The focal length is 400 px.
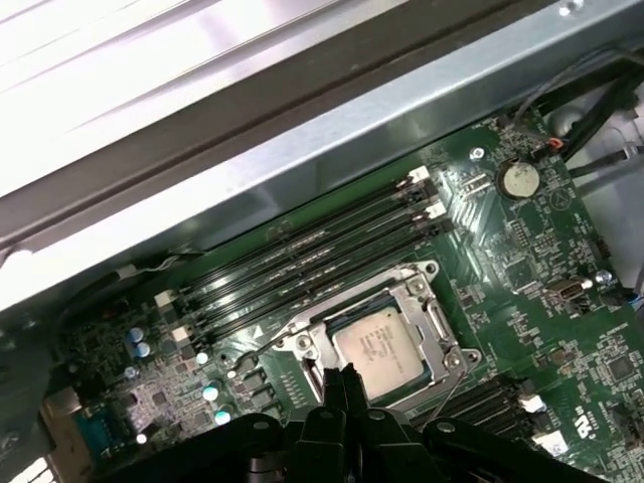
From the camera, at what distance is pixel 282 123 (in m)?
0.07

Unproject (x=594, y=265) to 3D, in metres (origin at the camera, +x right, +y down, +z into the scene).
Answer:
(0.157, 0.009, 0.226)

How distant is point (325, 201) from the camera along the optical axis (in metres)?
0.22

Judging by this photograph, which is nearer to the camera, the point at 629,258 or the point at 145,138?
the point at 145,138

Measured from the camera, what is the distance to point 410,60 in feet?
0.24

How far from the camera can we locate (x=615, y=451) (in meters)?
0.23

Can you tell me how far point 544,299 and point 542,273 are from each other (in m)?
0.01

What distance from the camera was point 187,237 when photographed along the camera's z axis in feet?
0.62

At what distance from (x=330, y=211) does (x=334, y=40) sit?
15.0cm

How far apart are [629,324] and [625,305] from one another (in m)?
0.01

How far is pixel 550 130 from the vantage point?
0.24 metres

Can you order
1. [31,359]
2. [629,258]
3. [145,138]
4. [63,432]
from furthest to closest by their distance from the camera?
[629,258] > [63,432] > [31,359] > [145,138]

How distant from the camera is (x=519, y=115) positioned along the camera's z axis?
8.02 inches

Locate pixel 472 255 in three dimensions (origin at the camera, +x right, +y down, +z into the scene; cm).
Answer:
(8.6, 0.3, 22.4)

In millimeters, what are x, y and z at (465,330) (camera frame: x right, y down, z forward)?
(82, 46, 224)

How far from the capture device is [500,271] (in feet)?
0.74

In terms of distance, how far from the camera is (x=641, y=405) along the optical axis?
0.23m

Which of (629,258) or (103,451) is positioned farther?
(629,258)

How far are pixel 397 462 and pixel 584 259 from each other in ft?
0.65

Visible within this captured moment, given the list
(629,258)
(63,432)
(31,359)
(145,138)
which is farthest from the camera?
(629,258)

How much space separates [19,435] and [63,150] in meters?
0.16

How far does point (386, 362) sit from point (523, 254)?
9.9cm

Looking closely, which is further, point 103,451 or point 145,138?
point 103,451
